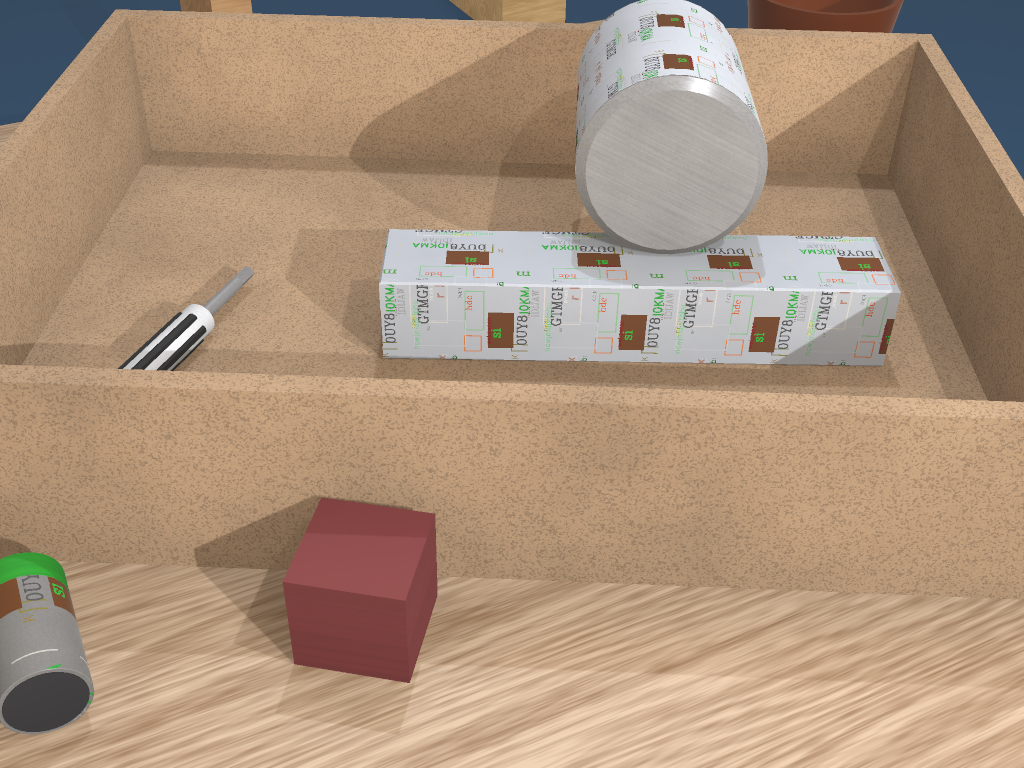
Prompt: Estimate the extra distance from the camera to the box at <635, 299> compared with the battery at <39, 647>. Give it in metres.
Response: 0.131 m

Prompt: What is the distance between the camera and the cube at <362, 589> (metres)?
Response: 0.345 m

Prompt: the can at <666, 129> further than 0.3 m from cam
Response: yes

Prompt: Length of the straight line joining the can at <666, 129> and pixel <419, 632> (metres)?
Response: 0.210 m

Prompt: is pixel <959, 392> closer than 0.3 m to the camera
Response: no

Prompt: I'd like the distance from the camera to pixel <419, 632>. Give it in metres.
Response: 0.369 m

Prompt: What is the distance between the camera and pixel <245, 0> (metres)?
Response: 1.798 m

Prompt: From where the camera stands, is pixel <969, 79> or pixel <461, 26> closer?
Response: pixel <461, 26>

